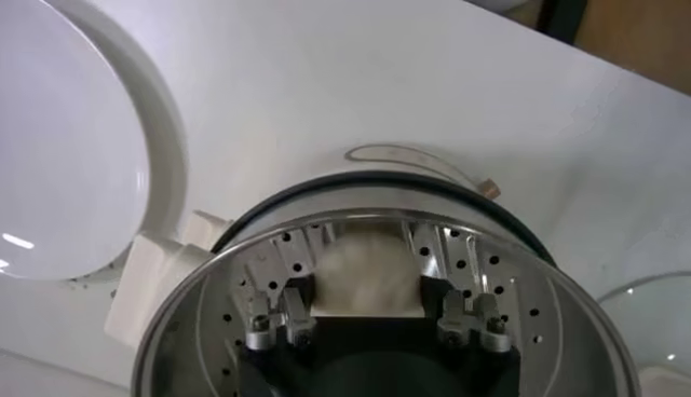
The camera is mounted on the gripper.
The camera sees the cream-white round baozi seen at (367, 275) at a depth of 22.4 centimeters.
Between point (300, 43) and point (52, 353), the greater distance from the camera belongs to point (52, 353).
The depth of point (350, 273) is 22.6 centimeters.
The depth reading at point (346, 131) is 36.6 centimeters.
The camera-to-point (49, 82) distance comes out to 35.9 centimeters.
